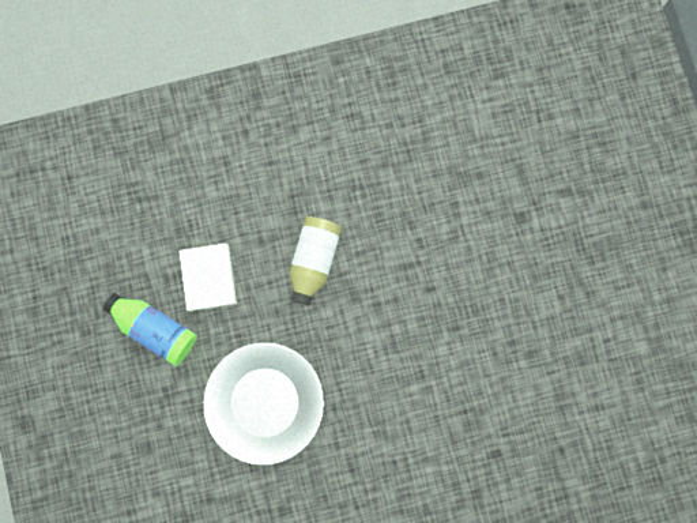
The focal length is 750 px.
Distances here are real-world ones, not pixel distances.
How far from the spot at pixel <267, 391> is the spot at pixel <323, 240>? 9.5 inches
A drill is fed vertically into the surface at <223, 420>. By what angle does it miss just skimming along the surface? 69°
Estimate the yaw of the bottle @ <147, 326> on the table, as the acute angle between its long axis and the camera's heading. 58°
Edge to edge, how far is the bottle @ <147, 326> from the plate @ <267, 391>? 2.0 inches
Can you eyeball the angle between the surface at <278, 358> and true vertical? 70°
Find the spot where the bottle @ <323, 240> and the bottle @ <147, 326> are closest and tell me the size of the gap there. 5.8 inches
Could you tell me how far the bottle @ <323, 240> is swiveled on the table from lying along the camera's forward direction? 16°
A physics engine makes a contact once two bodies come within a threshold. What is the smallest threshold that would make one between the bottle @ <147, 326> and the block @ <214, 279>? 0.9 inches
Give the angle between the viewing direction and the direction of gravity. 8°
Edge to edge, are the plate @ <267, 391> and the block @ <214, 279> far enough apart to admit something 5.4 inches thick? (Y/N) N
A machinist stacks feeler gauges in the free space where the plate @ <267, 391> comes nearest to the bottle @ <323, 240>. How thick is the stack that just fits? 2.7 inches
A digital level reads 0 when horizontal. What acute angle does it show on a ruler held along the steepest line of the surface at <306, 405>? 21°
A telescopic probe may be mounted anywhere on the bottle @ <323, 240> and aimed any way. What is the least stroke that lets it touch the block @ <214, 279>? 3.3 inches
